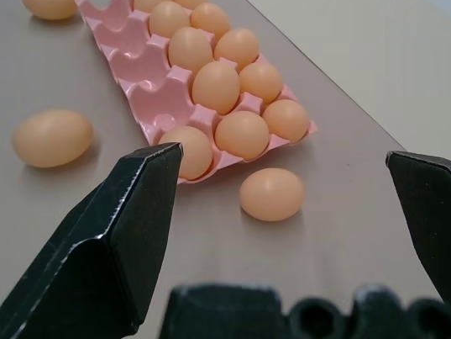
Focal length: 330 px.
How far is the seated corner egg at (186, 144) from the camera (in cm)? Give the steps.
Real size ≈ 3.8 cm
Endpoints: (176, 127), (203, 174)
Apparent size = √((203 - 176)² + (174 - 127)²) = 54 px
Distance = focal length · real size / apparent size = 330 · 3.8 / 54 = 23.2 cm
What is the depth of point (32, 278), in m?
0.05
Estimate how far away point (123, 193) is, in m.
0.06
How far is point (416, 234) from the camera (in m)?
0.09
